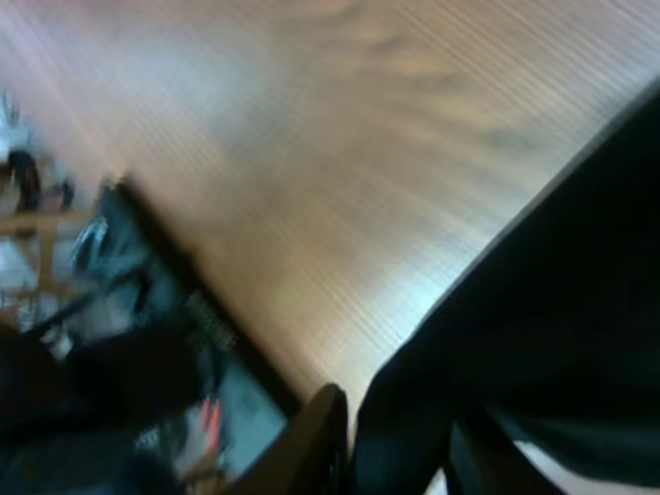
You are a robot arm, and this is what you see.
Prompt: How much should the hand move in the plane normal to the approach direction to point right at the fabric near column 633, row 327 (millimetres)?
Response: right 95 mm, down 31 mm

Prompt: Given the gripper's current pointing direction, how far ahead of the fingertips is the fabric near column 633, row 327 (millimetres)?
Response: 75 mm

